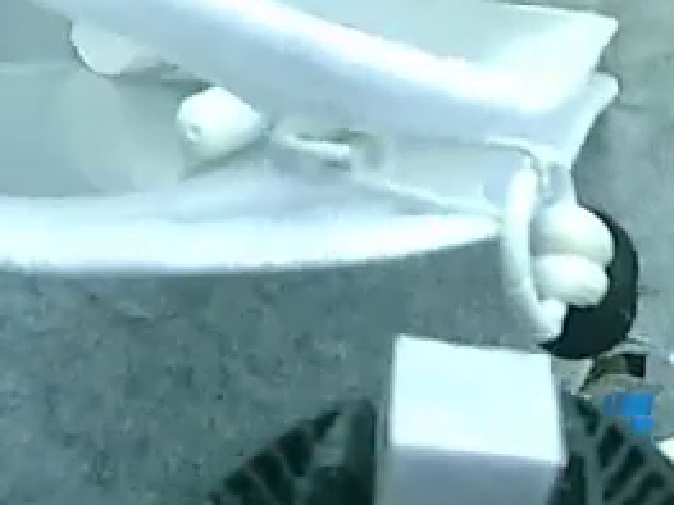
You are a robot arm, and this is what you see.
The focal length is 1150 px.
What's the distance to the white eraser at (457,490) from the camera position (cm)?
11.9
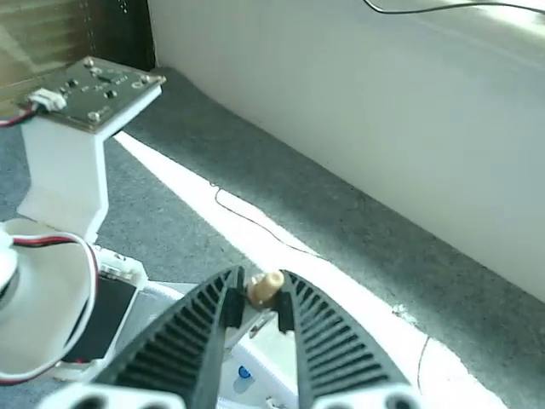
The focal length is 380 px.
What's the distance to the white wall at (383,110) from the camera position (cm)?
45.6
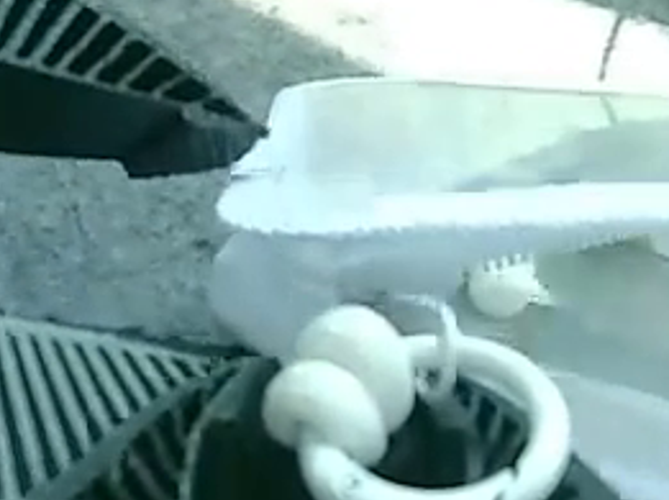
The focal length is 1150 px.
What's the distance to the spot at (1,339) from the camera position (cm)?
11.7
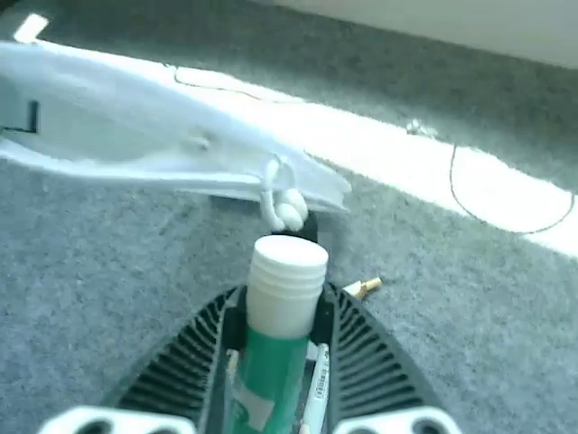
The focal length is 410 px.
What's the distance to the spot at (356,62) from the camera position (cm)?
43.1
